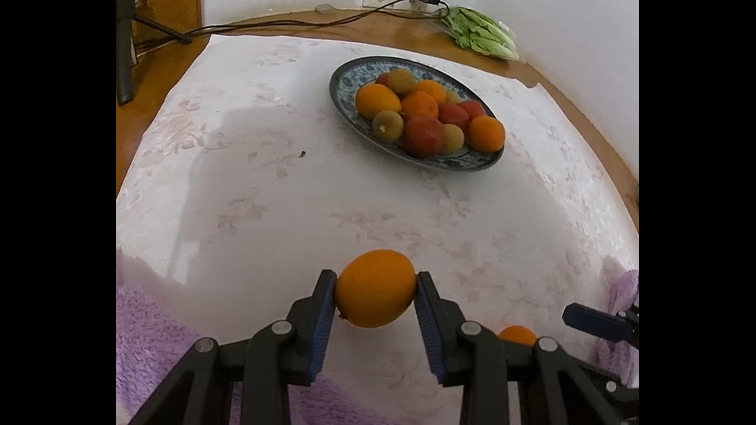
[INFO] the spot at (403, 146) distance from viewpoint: 18.8cm
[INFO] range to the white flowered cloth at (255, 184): 15.9cm
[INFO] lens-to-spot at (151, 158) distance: 14.5cm
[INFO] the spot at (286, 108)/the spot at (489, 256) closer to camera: The spot at (489, 256)
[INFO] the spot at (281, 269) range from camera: 13.7cm
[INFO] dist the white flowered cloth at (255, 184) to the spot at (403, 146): 10.8cm
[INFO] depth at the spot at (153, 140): 15.2cm
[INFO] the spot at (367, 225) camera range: 16.6cm
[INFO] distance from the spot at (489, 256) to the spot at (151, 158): 27.1cm
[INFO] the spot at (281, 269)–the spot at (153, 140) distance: 16.2cm
